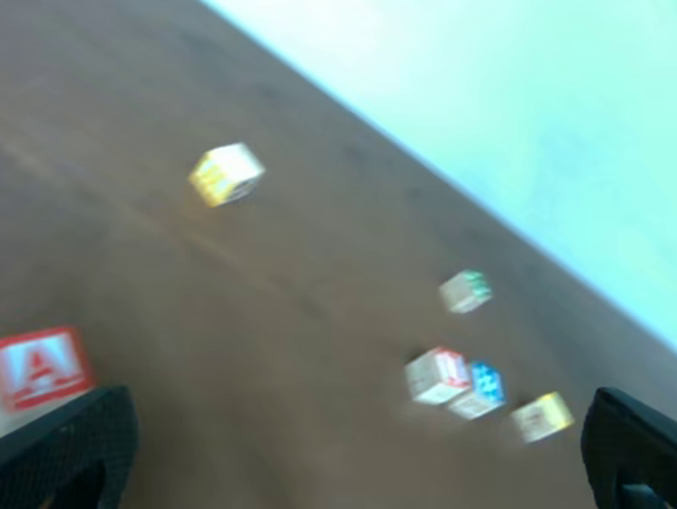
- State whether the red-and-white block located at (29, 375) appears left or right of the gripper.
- left
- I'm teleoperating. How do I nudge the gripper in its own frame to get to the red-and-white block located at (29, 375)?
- left by 12.4 cm, down by 5.6 cm, forward by 7.2 cm
